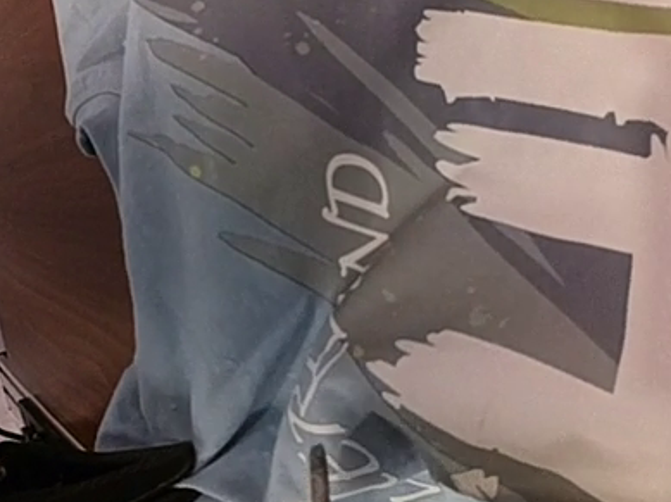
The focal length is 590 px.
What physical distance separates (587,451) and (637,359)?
2.0cm

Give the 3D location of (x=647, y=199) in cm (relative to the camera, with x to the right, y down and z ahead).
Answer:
(5.9, -1.0, 9.9)

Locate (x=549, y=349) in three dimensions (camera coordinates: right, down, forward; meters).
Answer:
(0.042, 0.019, 0.108)

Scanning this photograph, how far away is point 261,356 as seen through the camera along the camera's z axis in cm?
14.2

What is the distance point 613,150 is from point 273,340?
3.53 inches

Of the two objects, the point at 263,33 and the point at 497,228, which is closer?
the point at 497,228

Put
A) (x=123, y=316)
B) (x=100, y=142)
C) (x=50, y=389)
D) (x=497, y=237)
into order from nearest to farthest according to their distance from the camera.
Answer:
(x=497, y=237) < (x=100, y=142) < (x=123, y=316) < (x=50, y=389)

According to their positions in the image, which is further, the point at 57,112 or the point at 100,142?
the point at 57,112

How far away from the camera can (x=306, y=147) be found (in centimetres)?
14.2

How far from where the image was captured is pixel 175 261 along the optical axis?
0.485 ft

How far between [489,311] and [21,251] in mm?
409

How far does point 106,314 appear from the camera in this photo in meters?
0.309

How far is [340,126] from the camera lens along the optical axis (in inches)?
5.54

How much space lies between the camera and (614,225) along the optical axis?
10.3cm

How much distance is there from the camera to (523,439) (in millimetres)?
108

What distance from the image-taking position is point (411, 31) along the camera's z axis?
0.131m

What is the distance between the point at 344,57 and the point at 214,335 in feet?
0.249

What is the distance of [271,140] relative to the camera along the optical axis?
0.143 metres

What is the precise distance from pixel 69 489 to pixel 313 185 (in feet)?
0.312

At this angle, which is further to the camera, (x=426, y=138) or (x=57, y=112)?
(x=57, y=112)

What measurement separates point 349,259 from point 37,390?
46.0cm

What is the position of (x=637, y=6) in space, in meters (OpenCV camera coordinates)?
(0.058, -0.048, 0.096)

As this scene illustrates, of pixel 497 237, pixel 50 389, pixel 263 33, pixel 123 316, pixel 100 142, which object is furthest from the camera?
pixel 50 389
